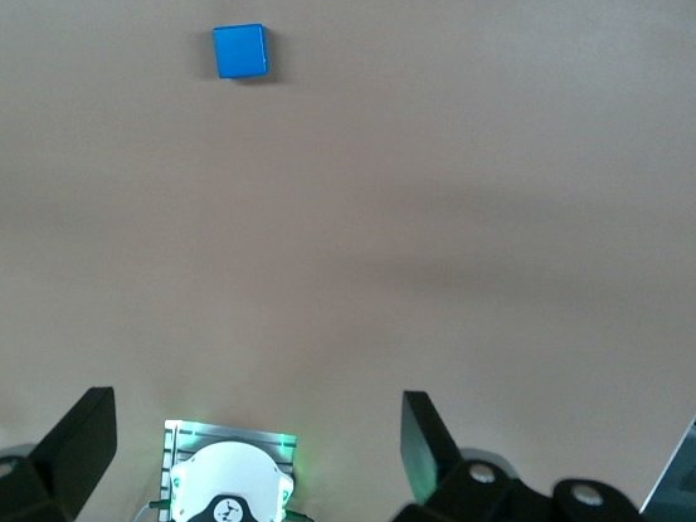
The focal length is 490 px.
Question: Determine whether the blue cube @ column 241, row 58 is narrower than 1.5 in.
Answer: no

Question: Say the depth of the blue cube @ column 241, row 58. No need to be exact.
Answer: 49 cm

